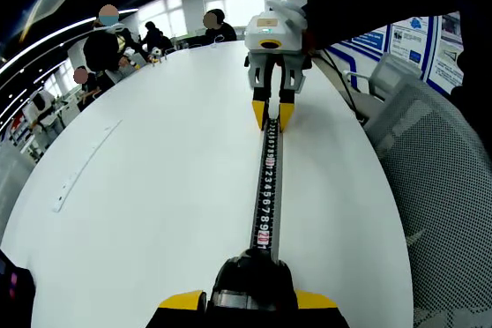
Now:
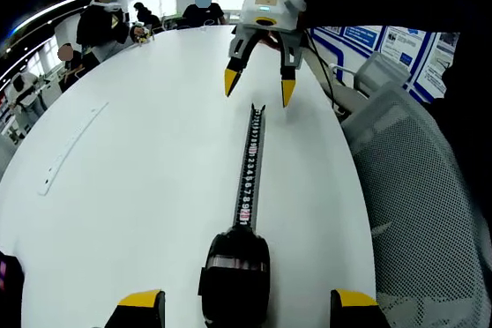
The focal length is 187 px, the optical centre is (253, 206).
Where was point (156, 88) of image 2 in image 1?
[170, 106]
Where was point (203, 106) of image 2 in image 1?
[217, 120]
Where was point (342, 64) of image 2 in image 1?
[355, 70]
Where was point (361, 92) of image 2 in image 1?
[377, 96]
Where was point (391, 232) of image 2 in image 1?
[425, 240]
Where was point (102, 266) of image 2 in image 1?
[113, 287]
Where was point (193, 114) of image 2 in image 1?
[207, 129]
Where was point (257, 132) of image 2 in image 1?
[274, 142]
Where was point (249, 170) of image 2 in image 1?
[267, 185]
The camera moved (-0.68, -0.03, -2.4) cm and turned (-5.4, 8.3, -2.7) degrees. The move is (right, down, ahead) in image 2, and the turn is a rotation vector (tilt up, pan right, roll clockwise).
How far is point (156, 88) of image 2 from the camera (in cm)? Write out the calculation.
Same point in image 1: (170, 106)
Lens distortion: too large to triangulate
Estimated depth ≈ 36.4 cm
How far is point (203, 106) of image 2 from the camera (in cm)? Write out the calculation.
Same point in image 1: (217, 120)
Lens distortion: too large to triangulate
Estimated depth ≈ 32.4 cm
